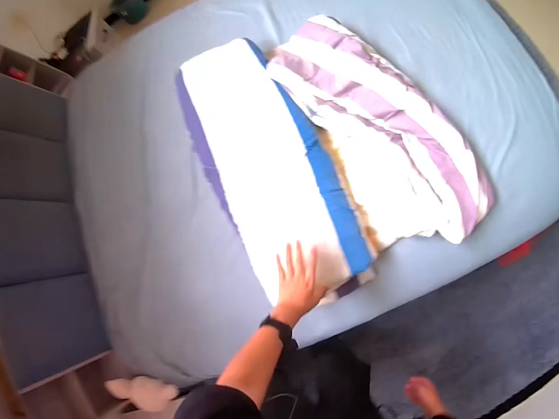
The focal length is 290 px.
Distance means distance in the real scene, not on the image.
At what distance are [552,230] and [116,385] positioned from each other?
202.0 centimetres

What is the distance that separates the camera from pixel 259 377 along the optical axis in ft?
1.29

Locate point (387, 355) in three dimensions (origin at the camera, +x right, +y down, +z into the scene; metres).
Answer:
(0.466, 0.634, 1.103)

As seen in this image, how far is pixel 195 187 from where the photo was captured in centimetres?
88.1

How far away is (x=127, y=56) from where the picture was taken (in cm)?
96.6

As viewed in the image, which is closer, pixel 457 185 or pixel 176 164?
pixel 457 185

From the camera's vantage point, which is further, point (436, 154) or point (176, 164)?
point (176, 164)

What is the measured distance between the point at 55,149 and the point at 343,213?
120.0cm

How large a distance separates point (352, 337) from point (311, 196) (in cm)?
75.1

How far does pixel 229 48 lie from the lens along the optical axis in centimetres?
81.9

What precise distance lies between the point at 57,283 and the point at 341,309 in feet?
3.44

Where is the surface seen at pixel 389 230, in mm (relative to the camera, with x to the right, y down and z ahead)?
(301, 52, 765)

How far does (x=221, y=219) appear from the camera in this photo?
0.87 m

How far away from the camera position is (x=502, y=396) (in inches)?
37.53

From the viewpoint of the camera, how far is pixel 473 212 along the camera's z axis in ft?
2.21

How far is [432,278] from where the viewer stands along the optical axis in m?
0.76

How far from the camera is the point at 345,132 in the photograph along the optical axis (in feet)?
2.64

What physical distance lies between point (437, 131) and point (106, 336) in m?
1.22

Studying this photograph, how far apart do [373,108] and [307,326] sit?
0.64 metres

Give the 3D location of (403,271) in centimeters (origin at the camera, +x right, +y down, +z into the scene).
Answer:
(35.0, 16.9, 76.1)

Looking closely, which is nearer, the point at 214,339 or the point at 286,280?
the point at 286,280
